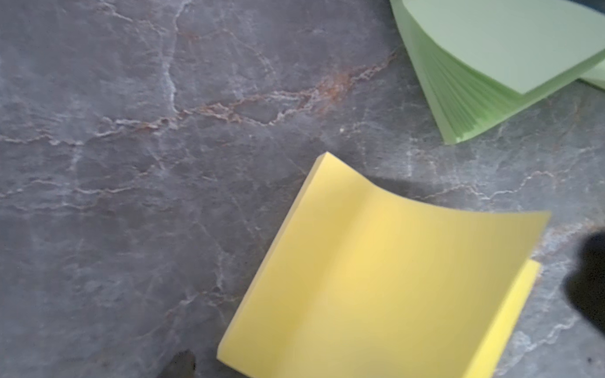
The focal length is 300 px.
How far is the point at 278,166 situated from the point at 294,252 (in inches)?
1.22

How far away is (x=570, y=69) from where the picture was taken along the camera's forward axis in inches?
4.05

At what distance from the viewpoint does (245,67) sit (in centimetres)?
11.1

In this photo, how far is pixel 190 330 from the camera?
3.99 inches

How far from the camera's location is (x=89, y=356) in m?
0.09

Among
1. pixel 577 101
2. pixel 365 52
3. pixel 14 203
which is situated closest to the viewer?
pixel 14 203

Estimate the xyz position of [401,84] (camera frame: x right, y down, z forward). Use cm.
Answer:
(4.1, -4.0, 12.9)

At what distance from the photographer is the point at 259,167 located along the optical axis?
0.364 feet

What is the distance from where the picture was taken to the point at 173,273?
10.1 cm

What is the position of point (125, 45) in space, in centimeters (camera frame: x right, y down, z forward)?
(-6.2, -4.7, 9.9)

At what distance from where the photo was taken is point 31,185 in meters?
0.09

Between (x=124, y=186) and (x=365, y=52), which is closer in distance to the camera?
(x=124, y=186)

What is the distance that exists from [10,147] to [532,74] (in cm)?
16.9

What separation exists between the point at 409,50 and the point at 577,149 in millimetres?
97

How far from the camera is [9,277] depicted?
0.09m

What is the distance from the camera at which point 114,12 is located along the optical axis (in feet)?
0.32

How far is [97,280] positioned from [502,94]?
0.15m

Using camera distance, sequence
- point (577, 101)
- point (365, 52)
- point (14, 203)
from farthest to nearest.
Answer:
point (577, 101) > point (365, 52) > point (14, 203)

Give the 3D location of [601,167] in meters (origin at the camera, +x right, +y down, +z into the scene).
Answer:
(0.145, -0.009, 0.159)

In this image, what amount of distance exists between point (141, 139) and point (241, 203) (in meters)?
0.04

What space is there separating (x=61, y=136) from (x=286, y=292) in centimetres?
9.3

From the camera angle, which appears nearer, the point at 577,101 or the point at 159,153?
the point at 159,153

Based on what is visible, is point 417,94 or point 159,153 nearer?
point 159,153
